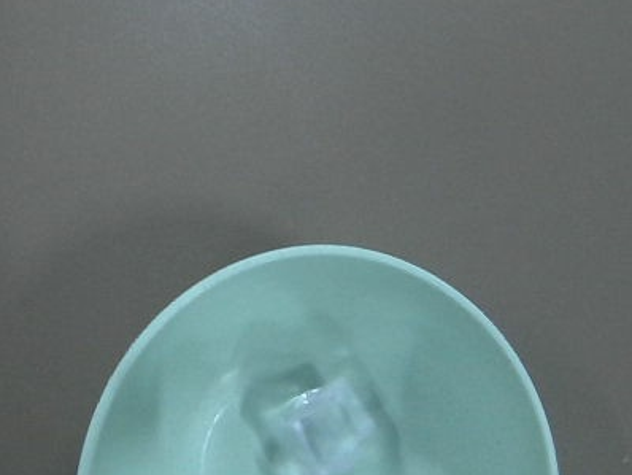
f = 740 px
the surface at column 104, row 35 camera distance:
0.255 m.
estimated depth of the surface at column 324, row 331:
0.241 m.
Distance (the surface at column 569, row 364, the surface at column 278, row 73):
0.156 m.
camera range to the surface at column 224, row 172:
0.262 m.
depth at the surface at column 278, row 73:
0.273 m.
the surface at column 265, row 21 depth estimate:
0.274 m.
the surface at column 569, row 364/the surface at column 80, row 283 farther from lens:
The surface at column 569, row 364.
